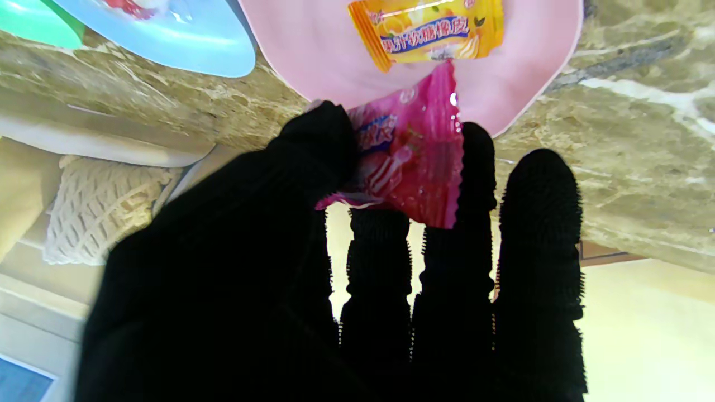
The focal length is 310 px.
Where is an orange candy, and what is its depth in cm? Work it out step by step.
Position in the image: (427, 30)
Opposite edges: (360, 36), (502, 36)
Apparent size = 502 − 360 = 142 px
Real size ≈ 6.5 cm
Depth = focal length × real size ÷ apparent size = 310 × 6.5 ÷ 142 = 14.2 cm
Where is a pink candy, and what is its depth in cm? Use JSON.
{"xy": [411, 162], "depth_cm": 8.1}
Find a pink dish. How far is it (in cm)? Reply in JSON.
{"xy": [313, 56], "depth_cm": 17.3}
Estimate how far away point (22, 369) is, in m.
0.319
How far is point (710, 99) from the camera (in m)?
0.137
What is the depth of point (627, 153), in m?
0.196
